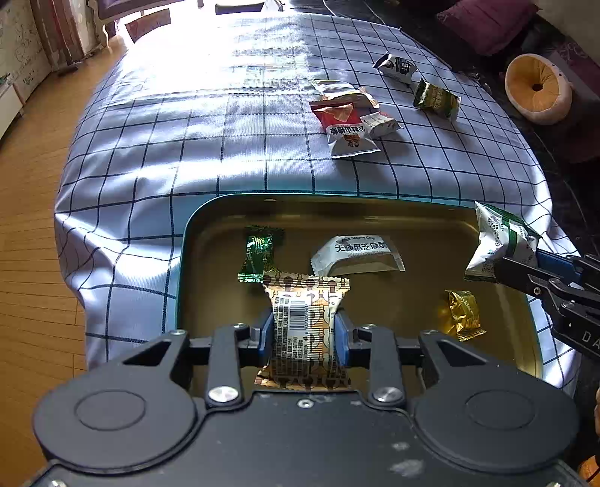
Question: Work out how far the surface at column 271, row 39 is from the camera's viewpoint. (Unit: cm) Format: JSON
Answer: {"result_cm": 35.5}

Question: What depth does the camera see the surface at column 200, row 319 at? (Unit: cm) Format: JSON
Answer: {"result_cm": 18.9}

Question: depth from camera for the surface at column 416, row 96
(Unit: cm) Format: JSON
Answer: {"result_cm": 31.9}

Question: The surface at column 391, row 58 and the surface at column 176, row 140: which of them is farther from the lens? Format: JSON
Answer: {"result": "surface at column 391, row 58"}

Question: How far back from the lens is the surface at column 304, row 303? (Unit: cm) Format: JSON
Answer: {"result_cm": 14.2}

Question: What's the camera's distance to the surface at column 73, row 233? (Unit: cm) Format: JSON
Answer: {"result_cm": 18.6}

